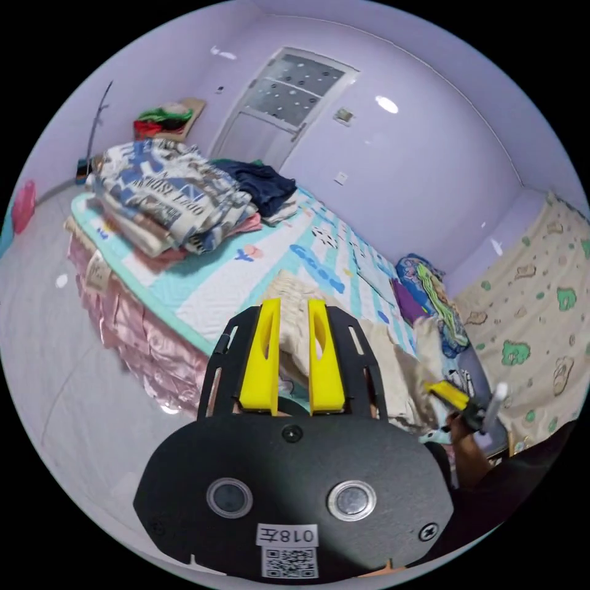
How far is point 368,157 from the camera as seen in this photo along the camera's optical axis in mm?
1163

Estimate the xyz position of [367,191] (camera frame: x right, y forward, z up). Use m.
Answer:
(0.669, 1.352, 1.015)

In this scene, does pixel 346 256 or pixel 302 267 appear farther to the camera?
pixel 346 256

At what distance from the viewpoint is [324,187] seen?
1.42 metres

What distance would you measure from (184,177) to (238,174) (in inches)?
14.58

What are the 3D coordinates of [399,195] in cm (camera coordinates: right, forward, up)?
(97.8, 129.1, 99.4)

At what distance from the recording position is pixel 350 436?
1.75 inches

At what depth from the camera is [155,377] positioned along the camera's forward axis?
0.37m

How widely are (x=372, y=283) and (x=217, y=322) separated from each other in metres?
0.77

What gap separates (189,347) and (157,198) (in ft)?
0.79

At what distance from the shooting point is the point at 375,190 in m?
1.33

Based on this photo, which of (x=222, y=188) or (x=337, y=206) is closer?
(x=222, y=188)

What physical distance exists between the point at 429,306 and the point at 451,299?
602 millimetres

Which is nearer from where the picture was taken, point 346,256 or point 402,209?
point 346,256

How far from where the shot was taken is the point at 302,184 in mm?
1448

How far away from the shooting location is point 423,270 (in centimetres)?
139.1

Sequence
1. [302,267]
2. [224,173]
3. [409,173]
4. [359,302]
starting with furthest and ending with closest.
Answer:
[409,173]
[359,302]
[302,267]
[224,173]

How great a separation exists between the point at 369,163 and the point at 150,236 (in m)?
1.77

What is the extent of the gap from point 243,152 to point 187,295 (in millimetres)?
1905

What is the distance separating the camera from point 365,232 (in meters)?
1.57

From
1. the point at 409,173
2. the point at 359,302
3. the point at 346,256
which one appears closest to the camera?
the point at 359,302

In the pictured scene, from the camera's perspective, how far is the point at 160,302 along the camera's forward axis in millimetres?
215

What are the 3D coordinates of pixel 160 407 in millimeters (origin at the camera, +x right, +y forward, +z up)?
(-556, 482, -440)
